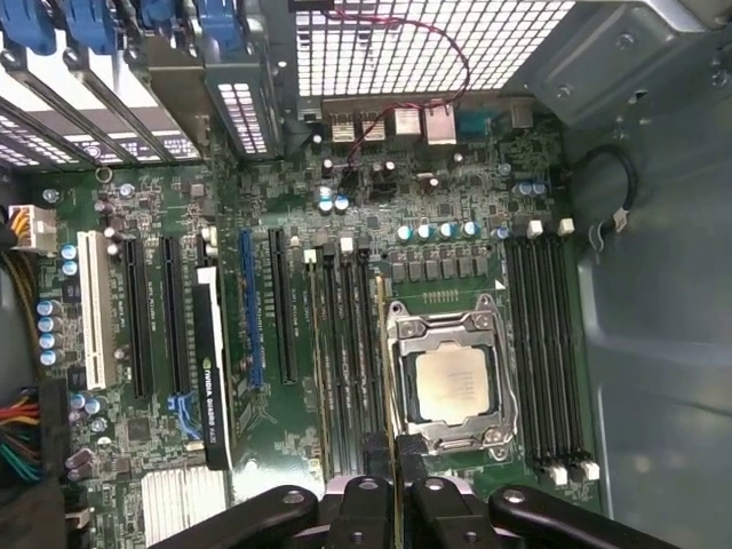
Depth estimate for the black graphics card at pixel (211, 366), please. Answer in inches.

Its depth is about 7.7 inches.

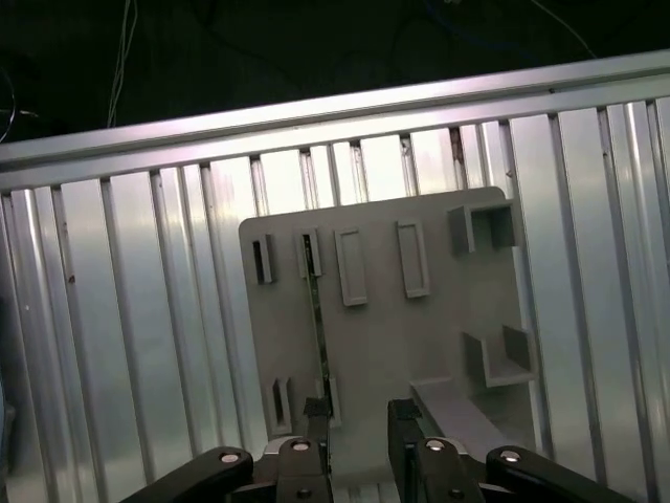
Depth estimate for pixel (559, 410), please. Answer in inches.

Its depth is about 12.9 inches.

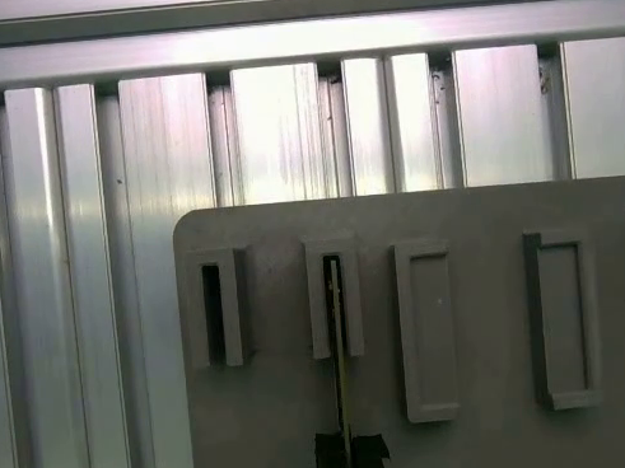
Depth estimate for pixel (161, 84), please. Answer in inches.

Its depth is about 7.2 inches.

